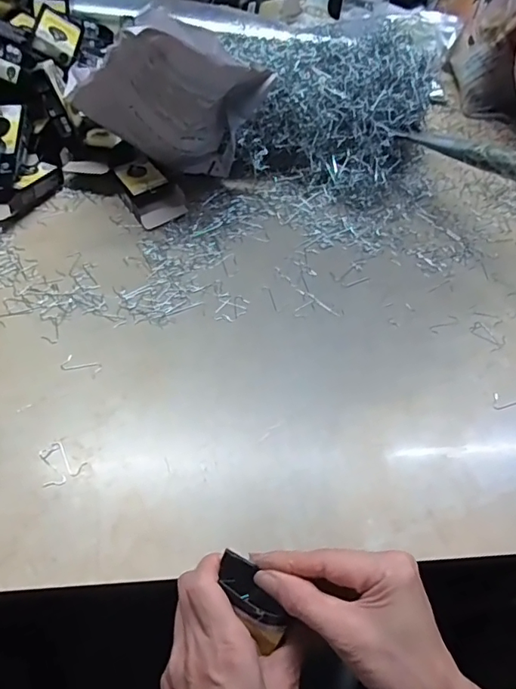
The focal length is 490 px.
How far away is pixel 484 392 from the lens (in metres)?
0.47

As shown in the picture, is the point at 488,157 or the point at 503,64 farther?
the point at 503,64

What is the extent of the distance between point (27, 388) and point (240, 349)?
19.7 centimetres

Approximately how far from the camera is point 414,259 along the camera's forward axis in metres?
0.57

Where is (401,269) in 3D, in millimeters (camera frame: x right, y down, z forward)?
(160, -81, 561)

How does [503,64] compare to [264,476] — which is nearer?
[264,476]

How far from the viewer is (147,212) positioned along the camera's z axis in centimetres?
57.1

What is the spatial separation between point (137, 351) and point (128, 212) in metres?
0.20

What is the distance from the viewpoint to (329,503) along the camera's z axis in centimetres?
39.0

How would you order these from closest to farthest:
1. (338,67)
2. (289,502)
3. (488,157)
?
1. (289,502)
2. (488,157)
3. (338,67)

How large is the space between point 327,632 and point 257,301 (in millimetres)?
328

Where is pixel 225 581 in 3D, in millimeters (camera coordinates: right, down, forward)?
(-20, 146, 289)

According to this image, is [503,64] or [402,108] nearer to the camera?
[402,108]

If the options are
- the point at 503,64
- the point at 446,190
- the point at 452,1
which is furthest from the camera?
the point at 452,1

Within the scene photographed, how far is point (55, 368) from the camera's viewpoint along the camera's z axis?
17.62 inches

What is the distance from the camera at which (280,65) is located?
58.5 cm

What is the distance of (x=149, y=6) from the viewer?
31.30 inches

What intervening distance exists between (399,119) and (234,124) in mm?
198

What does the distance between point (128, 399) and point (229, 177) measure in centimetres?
32.7

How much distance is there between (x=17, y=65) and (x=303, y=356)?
45.6 cm

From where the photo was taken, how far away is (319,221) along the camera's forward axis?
0.60 meters

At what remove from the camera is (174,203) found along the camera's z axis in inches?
22.96

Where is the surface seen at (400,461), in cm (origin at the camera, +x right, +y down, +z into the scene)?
(12.2, 10.2, 41.7)
